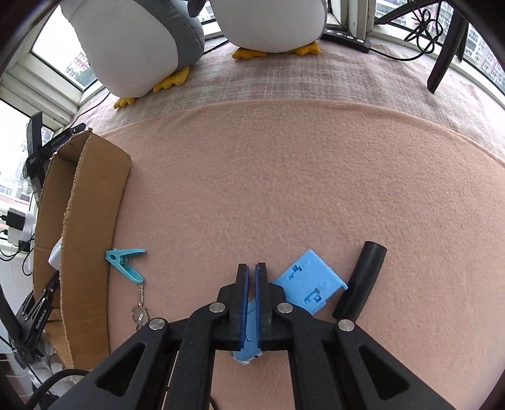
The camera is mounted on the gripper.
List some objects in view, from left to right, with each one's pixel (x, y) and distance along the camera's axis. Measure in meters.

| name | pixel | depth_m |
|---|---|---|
| teal plastic clip | [119, 259] | 0.146 |
| silver key | [140, 315] | 0.140 |
| blue plastic box | [307, 284] | 0.104 |
| black cylinder | [362, 280] | 0.100 |

